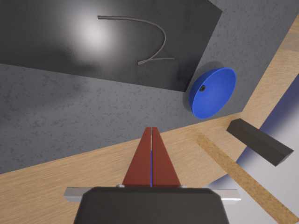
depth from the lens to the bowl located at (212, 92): 18 inches
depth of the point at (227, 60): 17 inches
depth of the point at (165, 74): 14 inches
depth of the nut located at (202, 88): 17 inches
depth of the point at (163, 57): 13 inches
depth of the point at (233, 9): 13 inches
